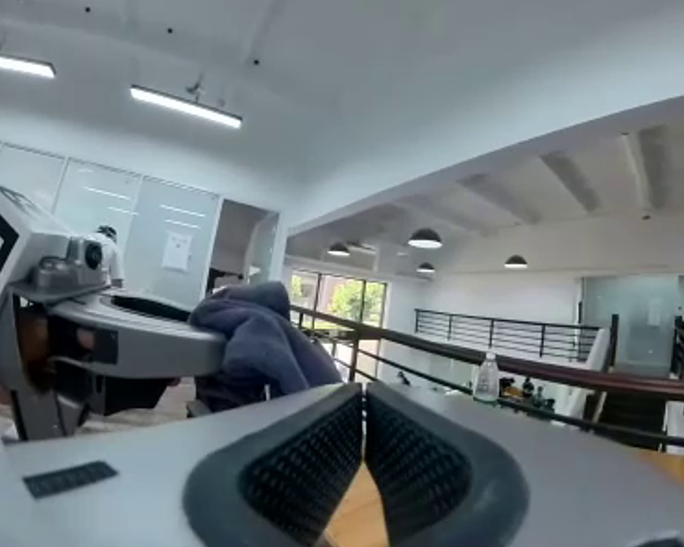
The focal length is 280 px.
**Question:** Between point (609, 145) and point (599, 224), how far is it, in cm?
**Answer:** ~254.9 cm

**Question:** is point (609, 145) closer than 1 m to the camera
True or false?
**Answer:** False

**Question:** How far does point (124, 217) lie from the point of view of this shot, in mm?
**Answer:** ~3080 mm

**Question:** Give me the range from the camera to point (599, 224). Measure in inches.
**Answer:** ~173.0 in

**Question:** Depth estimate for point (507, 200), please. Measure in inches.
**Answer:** ~190.0 in

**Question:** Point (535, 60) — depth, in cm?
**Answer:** ~113.3 cm

